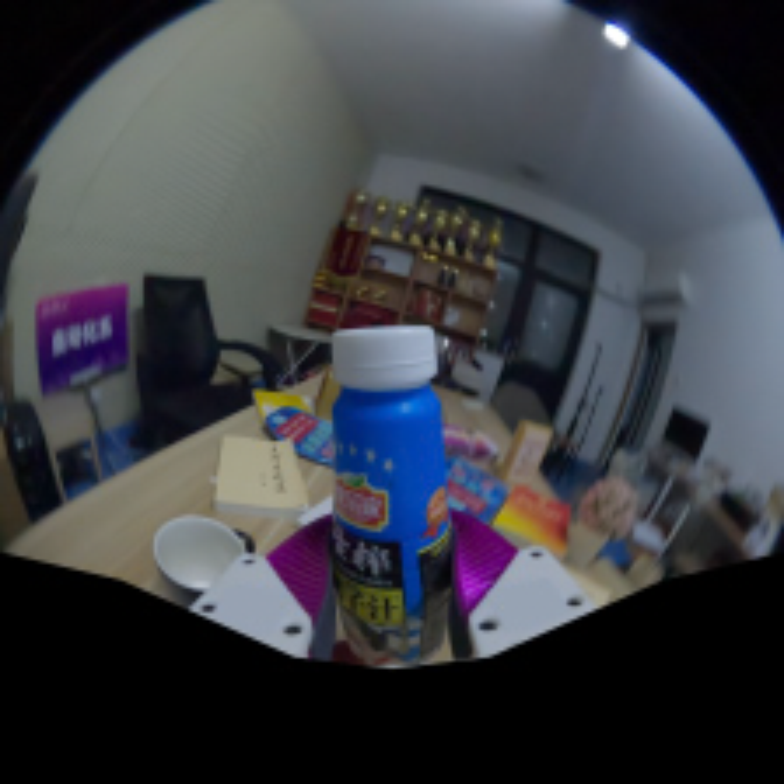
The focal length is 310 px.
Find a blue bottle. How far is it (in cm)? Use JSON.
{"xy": [390, 551], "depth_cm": 9.1}
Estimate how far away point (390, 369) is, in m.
0.09
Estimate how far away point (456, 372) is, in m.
2.81
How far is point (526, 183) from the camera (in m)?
2.60
